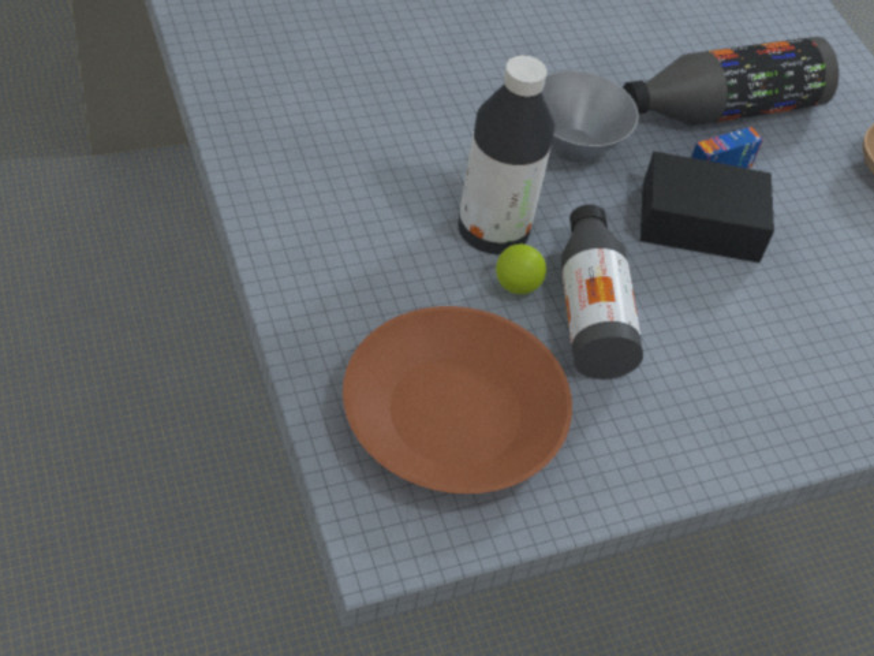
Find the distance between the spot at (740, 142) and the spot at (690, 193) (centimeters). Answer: 9.7
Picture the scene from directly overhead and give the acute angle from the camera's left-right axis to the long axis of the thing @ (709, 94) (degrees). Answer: 19
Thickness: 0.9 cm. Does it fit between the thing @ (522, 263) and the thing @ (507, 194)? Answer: yes
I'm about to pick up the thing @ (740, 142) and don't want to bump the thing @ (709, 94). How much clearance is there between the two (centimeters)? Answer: 2.5
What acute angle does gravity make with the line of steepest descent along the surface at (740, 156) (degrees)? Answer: 0
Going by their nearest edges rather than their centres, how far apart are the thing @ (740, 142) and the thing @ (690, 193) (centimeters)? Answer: 1.4
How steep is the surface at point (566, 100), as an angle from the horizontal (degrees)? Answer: 57
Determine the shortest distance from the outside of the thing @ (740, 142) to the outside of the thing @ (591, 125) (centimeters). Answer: 5.7
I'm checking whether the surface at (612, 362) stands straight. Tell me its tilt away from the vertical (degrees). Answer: 0
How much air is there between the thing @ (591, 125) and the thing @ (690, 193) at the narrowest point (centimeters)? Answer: 2.4
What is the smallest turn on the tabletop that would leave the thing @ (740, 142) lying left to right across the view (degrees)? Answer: 27
